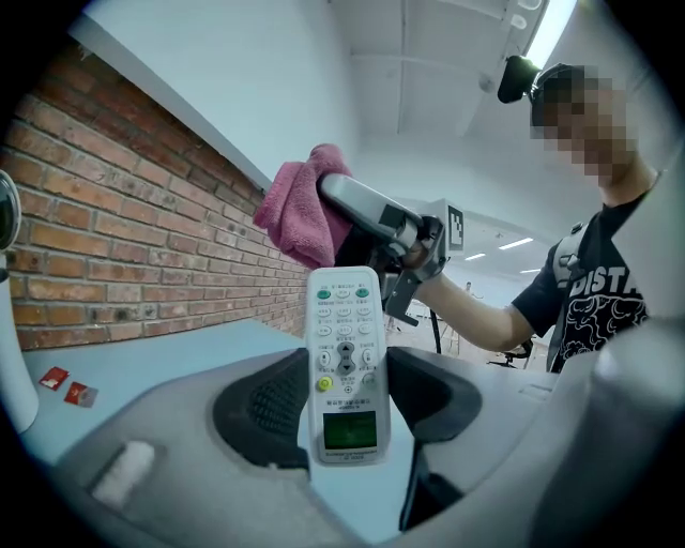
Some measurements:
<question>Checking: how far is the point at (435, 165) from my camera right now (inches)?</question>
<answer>About 67.5 in</answer>
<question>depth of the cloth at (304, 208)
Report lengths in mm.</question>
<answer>About 117 mm</answer>
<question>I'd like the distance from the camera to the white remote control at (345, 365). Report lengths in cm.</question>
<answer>About 8.3 cm</answer>
